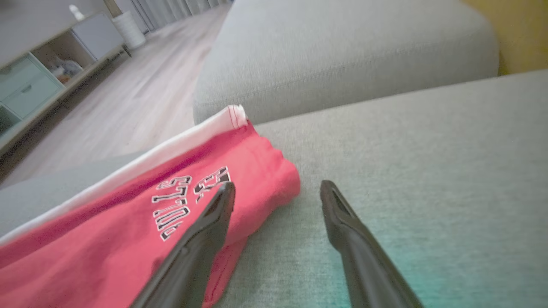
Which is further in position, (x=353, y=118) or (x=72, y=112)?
(x=72, y=112)

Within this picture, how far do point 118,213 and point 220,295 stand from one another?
0.095m

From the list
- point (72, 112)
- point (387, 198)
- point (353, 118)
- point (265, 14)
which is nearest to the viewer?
point (387, 198)

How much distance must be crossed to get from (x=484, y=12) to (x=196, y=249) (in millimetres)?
538

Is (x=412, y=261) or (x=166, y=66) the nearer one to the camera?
(x=412, y=261)

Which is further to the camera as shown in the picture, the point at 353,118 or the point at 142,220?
the point at 353,118

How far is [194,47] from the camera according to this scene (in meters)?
1.806

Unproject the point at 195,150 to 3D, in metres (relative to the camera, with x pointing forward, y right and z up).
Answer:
(0.193, -0.072, 0.019)

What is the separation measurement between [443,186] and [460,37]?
32.7 centimetres

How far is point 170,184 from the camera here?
0.557 ft

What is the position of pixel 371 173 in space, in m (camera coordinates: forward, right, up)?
(0.141, 0.065, -0.001)

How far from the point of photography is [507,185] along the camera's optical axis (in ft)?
0.363

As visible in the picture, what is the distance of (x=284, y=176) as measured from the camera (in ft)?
0.410

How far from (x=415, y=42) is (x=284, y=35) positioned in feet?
0.722

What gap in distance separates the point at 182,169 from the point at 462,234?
0.195m

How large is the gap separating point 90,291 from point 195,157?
0.117 metres

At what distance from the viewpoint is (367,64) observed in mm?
320

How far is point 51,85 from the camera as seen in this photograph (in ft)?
5.074

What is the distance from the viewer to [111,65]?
233.1cm

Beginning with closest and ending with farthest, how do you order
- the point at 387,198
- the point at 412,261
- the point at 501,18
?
the point at 412,261, the point at 387,198, the point at 501,18

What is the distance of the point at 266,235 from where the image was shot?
0.129 metres

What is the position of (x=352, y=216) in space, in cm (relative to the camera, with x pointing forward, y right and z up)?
(8.5, 3.2, -1.8)

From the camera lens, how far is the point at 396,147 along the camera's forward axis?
15.2cm
